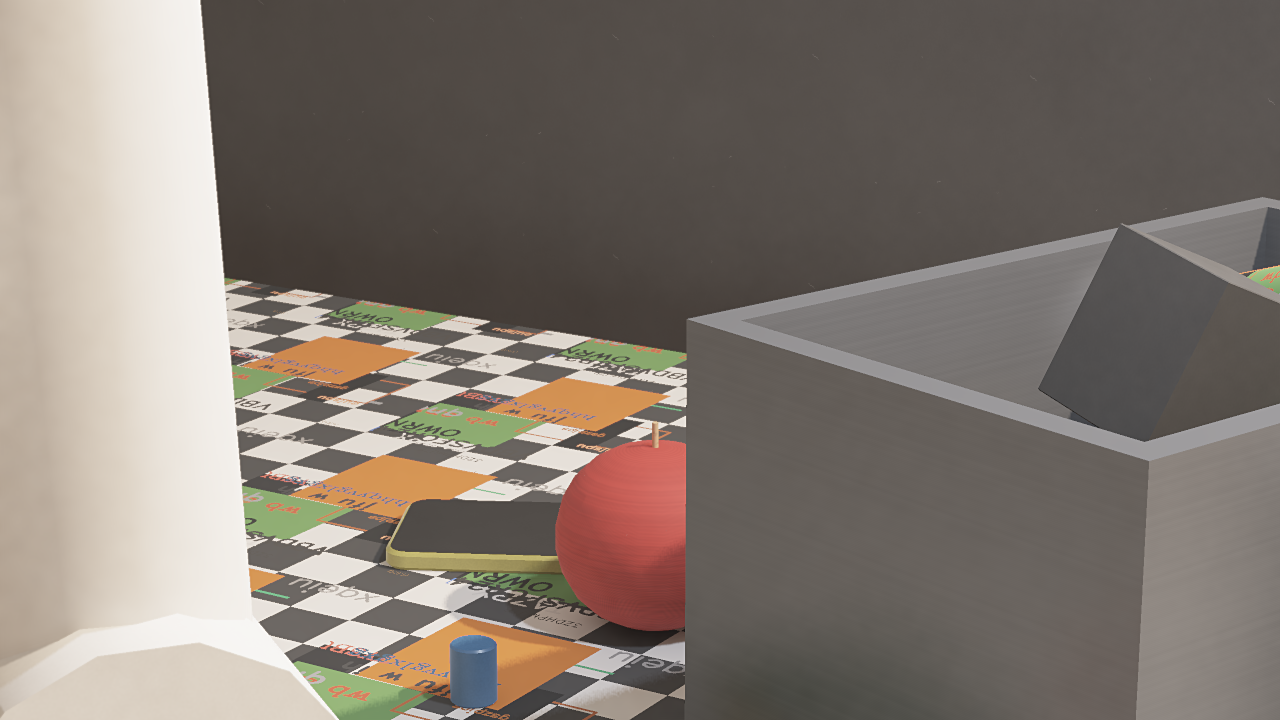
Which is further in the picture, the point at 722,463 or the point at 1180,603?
the point at 722,463

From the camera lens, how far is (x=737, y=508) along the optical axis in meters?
0.926

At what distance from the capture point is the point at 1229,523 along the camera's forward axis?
81.1 centimetres

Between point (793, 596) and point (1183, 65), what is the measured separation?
0.602 meters

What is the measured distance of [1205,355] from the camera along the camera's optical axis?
0.919 meters

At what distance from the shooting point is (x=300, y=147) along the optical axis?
1738 mm

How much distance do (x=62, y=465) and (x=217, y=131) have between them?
1.204 m

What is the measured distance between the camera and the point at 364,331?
5.144 ft

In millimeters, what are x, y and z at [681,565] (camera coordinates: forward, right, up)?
(1086, 16, -80)

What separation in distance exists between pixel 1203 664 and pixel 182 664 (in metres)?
0.346

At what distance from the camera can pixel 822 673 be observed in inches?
35.70

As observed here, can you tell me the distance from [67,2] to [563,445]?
812mm

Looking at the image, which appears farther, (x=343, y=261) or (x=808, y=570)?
(x=343, y=261)

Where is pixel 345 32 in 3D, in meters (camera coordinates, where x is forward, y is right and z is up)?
(1.699, -0.179, 0.199)

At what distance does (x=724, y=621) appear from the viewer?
3.091 ft

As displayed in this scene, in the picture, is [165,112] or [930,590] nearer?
[165,112]

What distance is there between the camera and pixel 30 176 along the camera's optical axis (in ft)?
1.869

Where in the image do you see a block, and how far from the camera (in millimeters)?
(1166,342), 925 millimeters
